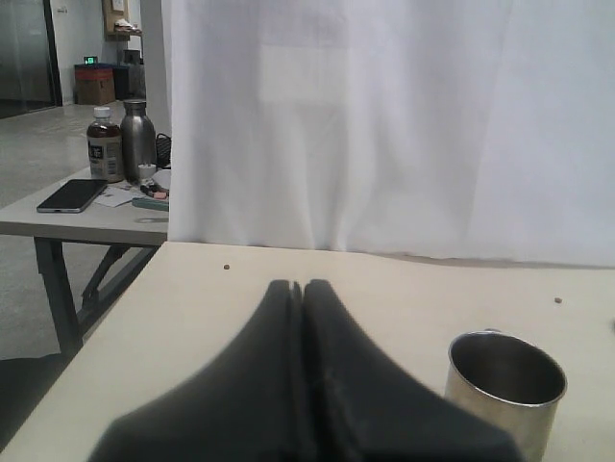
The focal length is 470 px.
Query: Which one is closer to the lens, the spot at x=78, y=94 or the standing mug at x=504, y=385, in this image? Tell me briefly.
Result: The standing mug at x=504, y=385, by the look of it.
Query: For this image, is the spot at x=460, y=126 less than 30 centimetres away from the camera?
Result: no
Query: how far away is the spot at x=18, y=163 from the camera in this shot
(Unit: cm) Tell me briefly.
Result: Somewhere near 313 centimetres.
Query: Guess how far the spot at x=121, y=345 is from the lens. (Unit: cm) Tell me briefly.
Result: Roughly 49 centimetres from the viewpoint.
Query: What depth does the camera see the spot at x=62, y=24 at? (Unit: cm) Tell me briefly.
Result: Estimated at 444 centimetres.
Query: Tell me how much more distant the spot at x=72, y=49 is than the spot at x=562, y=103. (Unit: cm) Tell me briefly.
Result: 393 centimetres farther.
